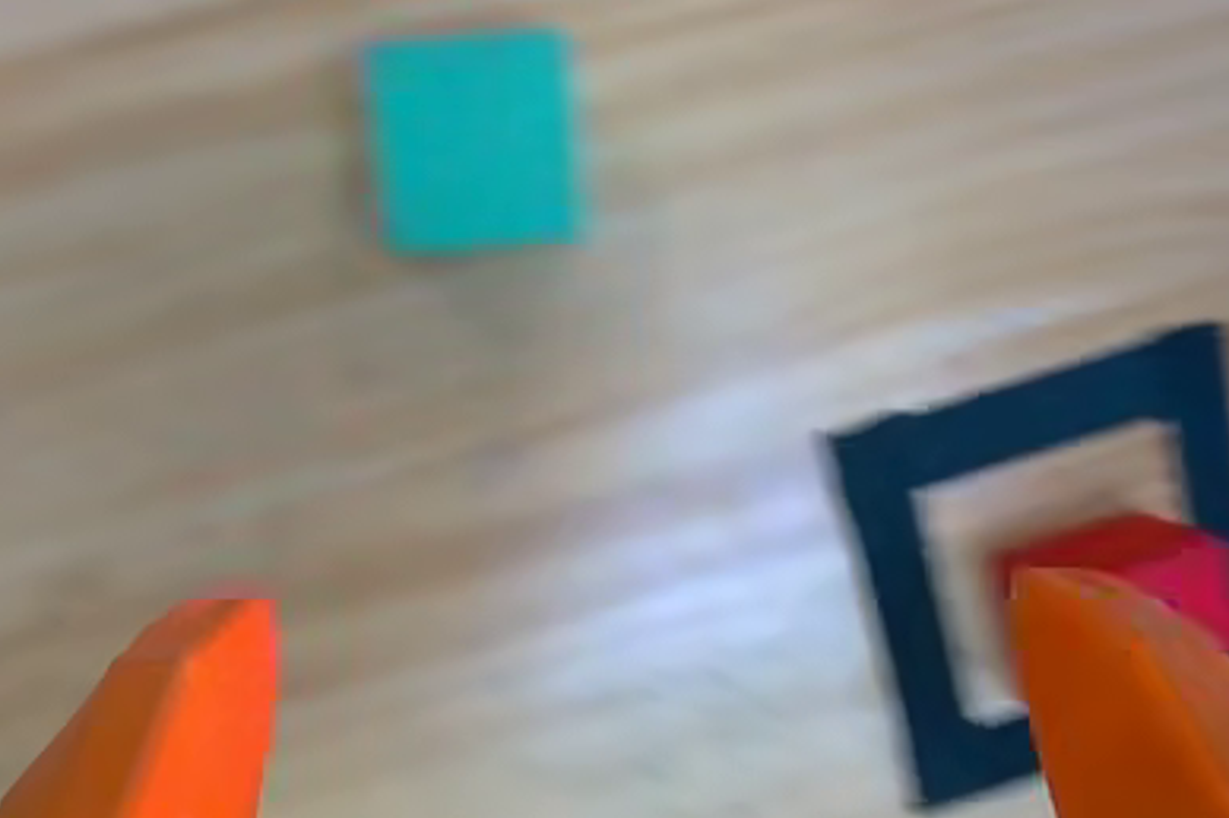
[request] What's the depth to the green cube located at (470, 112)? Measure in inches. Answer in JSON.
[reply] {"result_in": 9.6}
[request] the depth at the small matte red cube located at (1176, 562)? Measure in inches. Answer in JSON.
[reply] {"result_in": 10.7}
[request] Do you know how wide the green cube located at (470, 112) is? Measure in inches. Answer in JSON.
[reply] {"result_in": 1.6}
